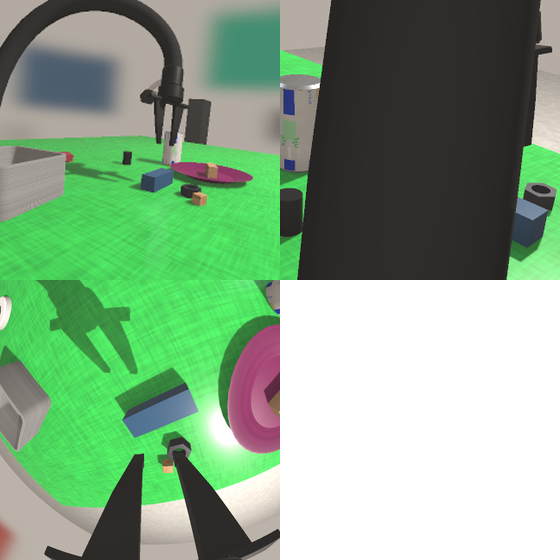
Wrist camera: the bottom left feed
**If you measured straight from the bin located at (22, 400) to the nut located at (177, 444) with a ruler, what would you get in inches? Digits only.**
11.3

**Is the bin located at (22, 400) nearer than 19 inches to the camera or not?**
yes

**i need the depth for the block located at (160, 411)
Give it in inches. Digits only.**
7.5

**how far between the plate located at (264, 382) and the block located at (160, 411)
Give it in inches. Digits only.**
7.1

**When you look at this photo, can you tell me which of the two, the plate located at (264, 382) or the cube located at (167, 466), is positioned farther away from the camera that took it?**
cube

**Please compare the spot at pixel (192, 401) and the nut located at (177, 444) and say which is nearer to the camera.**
spot at pixel (192, 401)

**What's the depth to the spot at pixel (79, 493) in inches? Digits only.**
16.9

